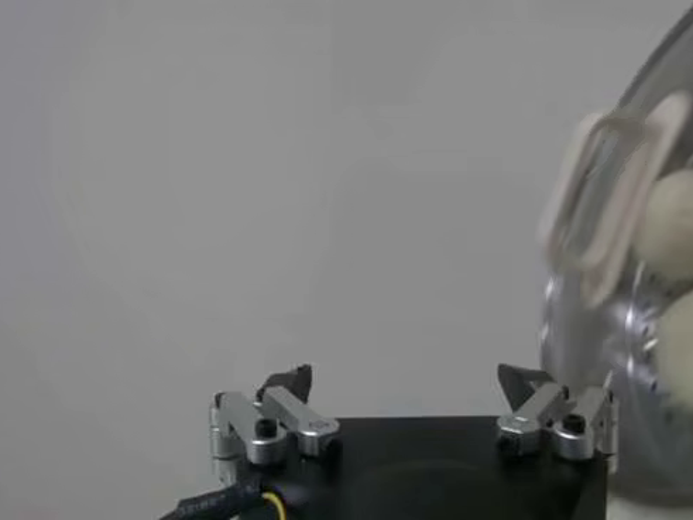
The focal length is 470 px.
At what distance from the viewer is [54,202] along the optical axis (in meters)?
0.610

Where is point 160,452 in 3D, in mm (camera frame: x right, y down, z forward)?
(-258, 268, 660)

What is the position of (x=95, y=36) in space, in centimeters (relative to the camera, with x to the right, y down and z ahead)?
(-29.2, -26.0, 56.1)

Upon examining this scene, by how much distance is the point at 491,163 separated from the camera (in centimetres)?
51.9

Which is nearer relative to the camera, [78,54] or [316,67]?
[316,67]

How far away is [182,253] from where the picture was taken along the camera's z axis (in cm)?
59.6

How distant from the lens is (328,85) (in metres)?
0.530

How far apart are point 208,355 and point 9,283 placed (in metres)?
0.283

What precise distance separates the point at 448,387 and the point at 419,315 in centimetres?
10.1

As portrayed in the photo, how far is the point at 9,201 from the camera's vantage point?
620 millimetres

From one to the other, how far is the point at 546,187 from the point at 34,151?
62.2 cm

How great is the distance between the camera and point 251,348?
1.992 ft

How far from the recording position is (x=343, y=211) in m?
0.554

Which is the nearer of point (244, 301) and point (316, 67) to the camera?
point (316, 67)

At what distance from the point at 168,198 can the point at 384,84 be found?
29.4cm

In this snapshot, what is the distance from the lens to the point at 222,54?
0.542m

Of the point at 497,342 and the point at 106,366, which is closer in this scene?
the point at 497,342
